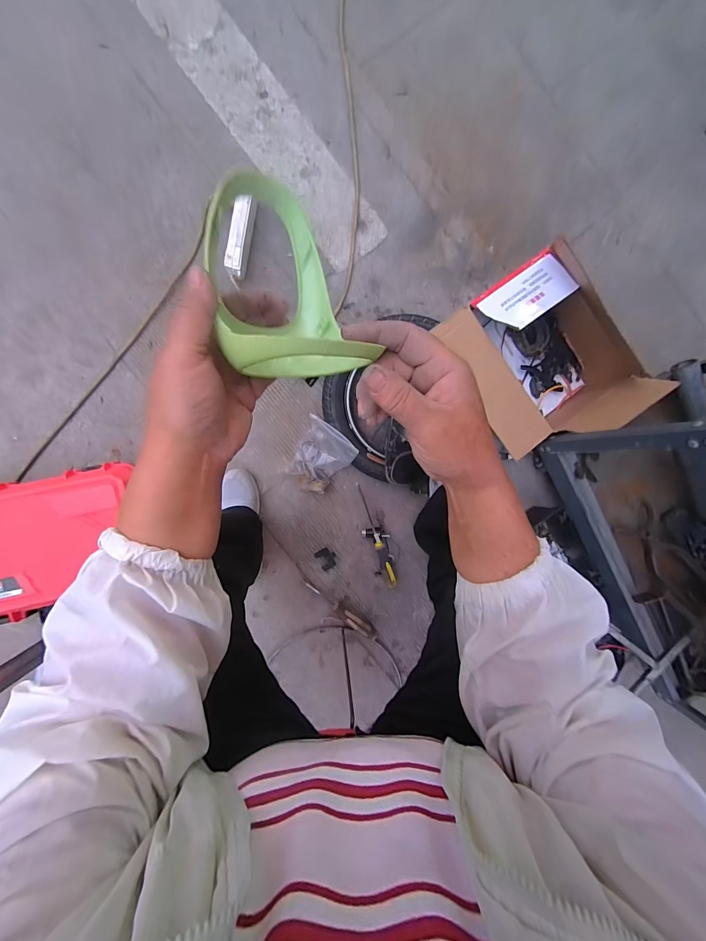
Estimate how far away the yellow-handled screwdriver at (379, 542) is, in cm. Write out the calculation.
Opposite edges: (357, 485), (395, 586)
Real size across the line of sight ≈ 24.9 cm
Size in the image = √((395 - 357)² + (586 - 485)²) = 108 px
Focal length ≈ 340 px
Distance = focal length × real size / size in the image = 340 × 24.9 / 108 = 78.4 cm
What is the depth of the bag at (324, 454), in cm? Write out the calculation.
Opposite edges: (341, 433), (301, 487)
Real size across the line of sight ≈ 14.8 cm
Size in the image = √((341 - 301)² + (487 - 433)²) = 67 px
Distance = focal length × real size / size in the image = 340 × 14.8 / 67 = 75.1 cm
